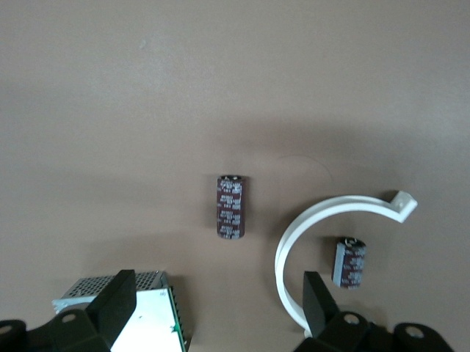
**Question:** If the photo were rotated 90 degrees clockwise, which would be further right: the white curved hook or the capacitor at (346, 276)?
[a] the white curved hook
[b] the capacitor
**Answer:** [a]

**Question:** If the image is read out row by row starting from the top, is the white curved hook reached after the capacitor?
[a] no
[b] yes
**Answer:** [a]

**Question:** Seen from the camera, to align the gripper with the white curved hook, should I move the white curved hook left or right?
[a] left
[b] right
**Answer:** [a]

